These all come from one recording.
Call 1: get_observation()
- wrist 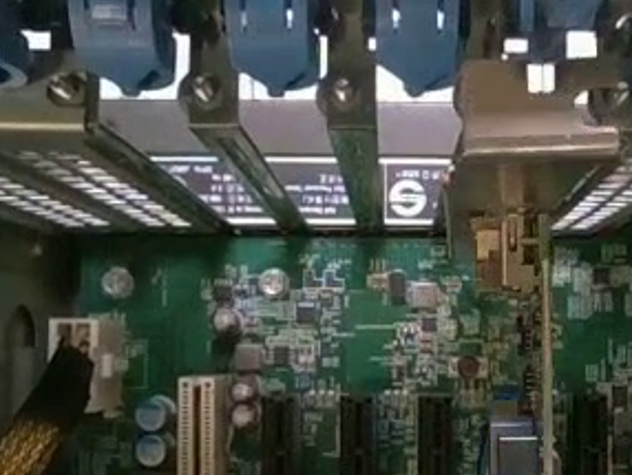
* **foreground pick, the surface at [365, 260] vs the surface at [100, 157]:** the surface at [100, 157]
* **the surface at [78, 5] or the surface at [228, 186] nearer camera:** the surface at [78, 5]
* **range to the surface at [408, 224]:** 23 cm
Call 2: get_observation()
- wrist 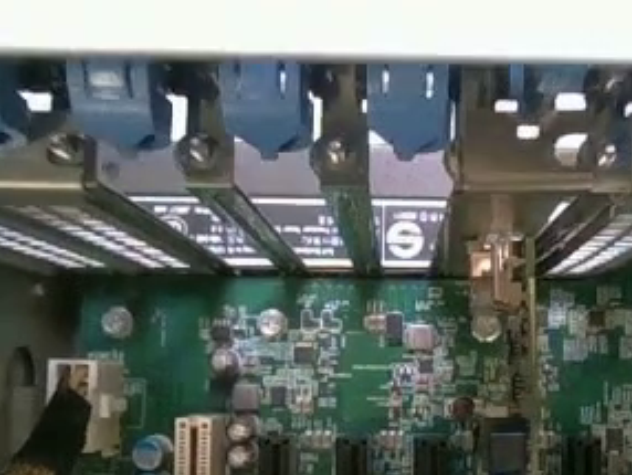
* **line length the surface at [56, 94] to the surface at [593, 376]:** 16 cm
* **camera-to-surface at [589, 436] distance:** 23 cm
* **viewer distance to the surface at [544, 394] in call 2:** 23 cm
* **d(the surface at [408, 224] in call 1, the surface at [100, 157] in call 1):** 10 cm
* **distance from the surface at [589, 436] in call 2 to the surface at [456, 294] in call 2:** 5 cm
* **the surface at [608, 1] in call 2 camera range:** 9 cm
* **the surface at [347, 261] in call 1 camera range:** 24 cm
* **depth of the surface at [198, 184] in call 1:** 18 cm
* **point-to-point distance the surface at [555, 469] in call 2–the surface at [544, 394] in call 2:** 2 cm
